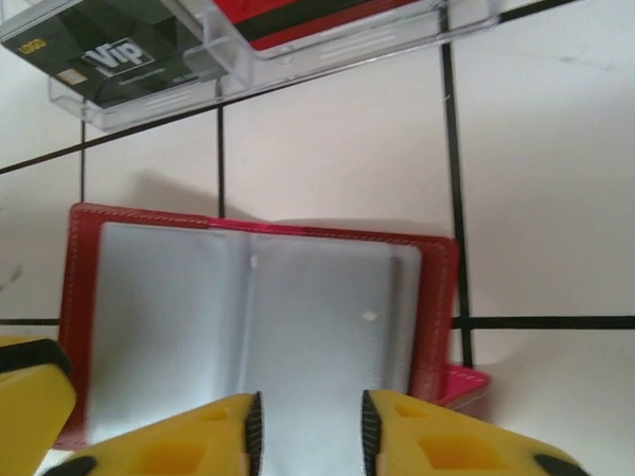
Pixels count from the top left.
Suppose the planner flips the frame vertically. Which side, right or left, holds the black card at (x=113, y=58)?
left

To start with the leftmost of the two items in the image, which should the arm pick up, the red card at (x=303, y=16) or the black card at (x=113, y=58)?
the black card

